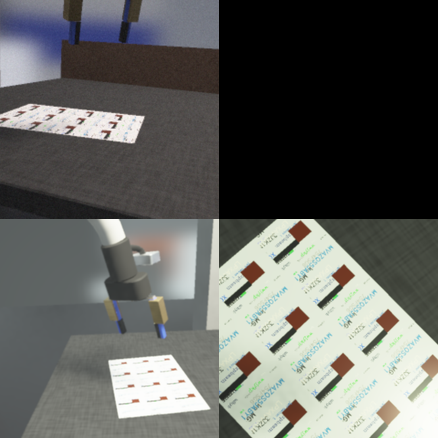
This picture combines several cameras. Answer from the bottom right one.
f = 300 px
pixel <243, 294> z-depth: 32 centimetres
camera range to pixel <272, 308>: 32 centimetres
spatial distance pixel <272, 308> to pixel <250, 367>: 7 centimetres
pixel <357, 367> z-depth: 32 centimetres
